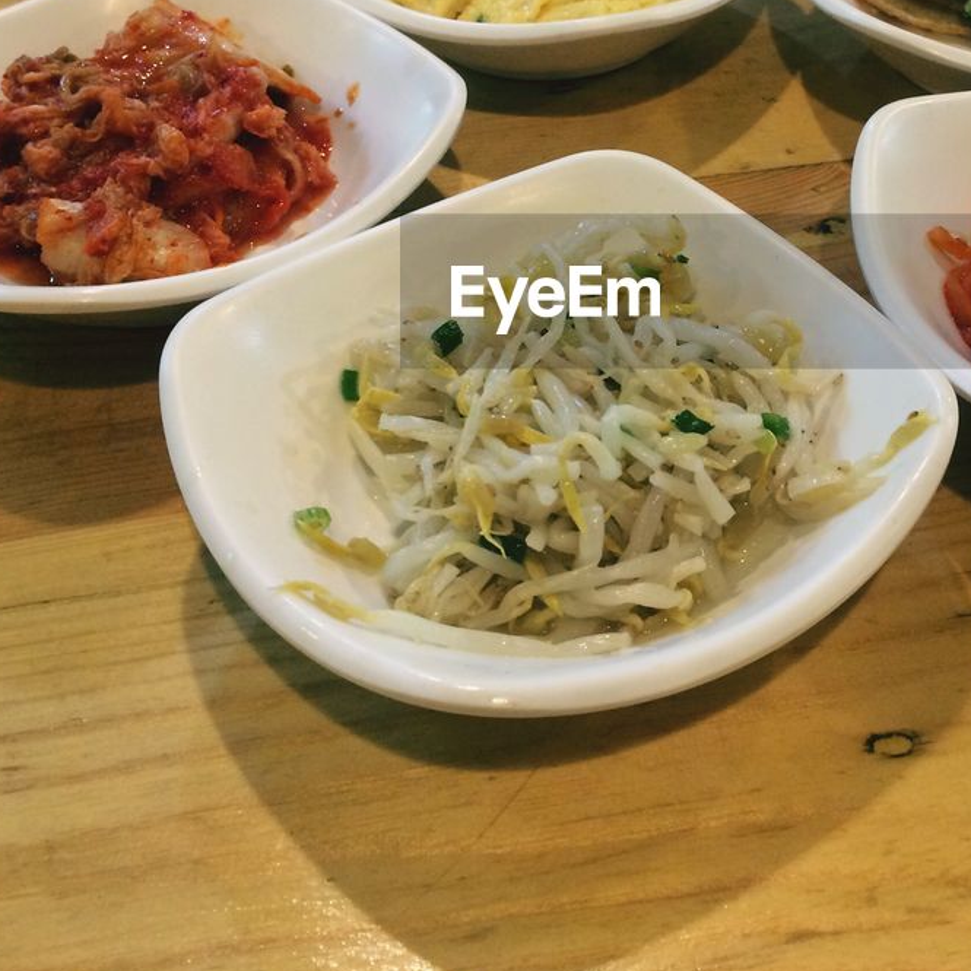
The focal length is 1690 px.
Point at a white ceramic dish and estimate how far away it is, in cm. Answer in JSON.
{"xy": [307, 454], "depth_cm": 27.7}
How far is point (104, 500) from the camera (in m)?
0.292
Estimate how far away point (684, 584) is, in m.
0.264
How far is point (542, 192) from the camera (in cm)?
30.6
